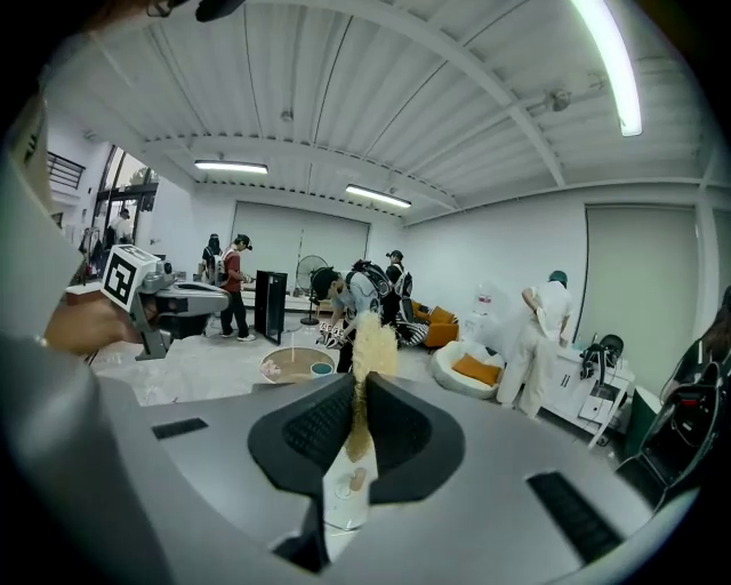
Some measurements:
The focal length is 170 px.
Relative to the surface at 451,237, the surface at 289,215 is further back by 56 cm.
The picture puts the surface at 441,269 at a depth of 347 cm.
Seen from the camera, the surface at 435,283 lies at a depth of 359 cm.
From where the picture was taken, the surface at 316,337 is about 298 cm away.
